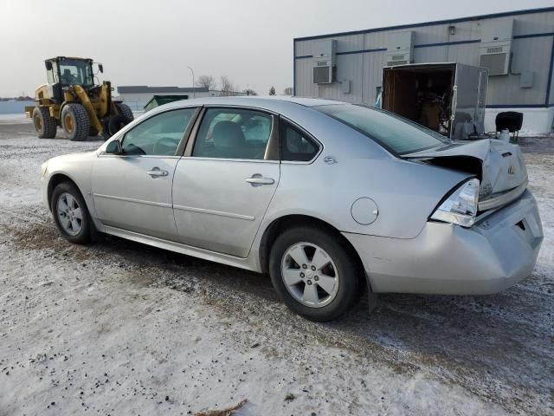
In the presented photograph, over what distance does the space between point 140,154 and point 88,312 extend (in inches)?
56.1

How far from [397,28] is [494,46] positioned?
4.12 metres

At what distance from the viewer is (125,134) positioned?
4.23 m

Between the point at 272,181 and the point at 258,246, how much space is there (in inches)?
19.9

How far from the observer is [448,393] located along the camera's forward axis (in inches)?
94.3

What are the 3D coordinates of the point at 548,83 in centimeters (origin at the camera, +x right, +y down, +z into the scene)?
(1033, -473, 1731)

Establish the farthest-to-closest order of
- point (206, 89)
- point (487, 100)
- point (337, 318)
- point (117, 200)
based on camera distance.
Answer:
point (206, 89), point (487, 100), point (117, 200), point (337, 318)

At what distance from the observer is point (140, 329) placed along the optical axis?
3090mm

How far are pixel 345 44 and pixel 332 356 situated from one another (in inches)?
798

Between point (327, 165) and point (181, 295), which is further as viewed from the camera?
point (181, 295)

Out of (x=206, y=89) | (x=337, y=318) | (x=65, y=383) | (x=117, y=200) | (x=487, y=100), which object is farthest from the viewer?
(x=206, y=89)

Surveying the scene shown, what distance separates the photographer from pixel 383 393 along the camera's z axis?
240cm

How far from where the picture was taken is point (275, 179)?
3123 mm

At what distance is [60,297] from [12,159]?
33.1 ft

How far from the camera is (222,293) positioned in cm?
367

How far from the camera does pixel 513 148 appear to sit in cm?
326

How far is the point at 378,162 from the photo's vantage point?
2801 mm

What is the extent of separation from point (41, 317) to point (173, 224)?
117 centimetres

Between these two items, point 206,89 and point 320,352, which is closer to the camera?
point 320,352

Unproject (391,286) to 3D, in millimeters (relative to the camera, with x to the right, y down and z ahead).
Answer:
(708, 483, 2807)

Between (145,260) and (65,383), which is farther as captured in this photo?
(145,260)

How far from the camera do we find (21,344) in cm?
293

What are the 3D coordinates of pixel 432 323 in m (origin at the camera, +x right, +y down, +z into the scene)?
(1.08, 0.80, 3.16)
